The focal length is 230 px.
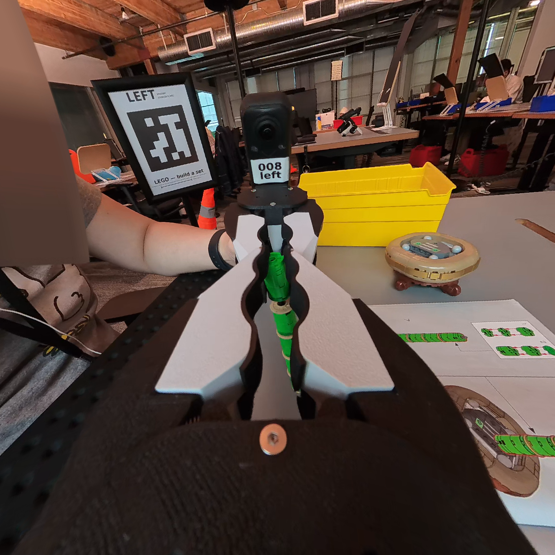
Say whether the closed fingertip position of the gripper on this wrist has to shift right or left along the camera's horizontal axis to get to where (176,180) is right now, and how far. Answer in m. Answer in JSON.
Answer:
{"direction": "left", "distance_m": 0.327}

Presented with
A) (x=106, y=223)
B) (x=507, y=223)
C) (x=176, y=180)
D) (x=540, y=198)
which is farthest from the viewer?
(x=176, y=180)

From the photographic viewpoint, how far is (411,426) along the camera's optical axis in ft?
0.18

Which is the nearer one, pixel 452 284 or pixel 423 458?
pixel 423 458

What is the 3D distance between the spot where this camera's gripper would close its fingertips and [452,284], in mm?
259

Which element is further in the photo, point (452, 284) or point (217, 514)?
point (452, 284)

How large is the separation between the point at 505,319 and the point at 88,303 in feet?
1.72

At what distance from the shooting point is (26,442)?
19.2cm

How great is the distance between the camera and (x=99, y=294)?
1.83m

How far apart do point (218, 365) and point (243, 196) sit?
0.684 feet

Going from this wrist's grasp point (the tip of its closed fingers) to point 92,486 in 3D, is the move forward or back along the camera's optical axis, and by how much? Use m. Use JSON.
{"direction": "back", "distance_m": 0.106}

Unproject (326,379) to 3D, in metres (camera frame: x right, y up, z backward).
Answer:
(0.014, -0.029, -0.067)

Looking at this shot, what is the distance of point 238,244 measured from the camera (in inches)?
7.26

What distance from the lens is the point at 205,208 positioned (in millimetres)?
1259

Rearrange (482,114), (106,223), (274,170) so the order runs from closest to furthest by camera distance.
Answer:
1. (274,170)
2. (106,223)
3. (482,114)

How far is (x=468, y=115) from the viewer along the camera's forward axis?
2.63m

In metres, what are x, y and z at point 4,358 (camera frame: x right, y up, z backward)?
(-0.265, -0.078, -0.226)

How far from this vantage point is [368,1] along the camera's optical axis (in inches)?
170.35

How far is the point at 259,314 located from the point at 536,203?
629mm

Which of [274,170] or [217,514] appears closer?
[217,514]

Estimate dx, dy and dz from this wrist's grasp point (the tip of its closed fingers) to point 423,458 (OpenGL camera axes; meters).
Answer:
(0.031, -0.050, 0.106)

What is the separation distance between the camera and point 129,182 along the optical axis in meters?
2.16

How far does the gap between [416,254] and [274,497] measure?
328 millimetres

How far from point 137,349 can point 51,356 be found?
0.09 m

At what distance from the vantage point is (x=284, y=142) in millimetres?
221

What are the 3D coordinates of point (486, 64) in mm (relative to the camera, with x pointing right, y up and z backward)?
(2130, 2175, -2372)

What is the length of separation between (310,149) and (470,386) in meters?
1.57
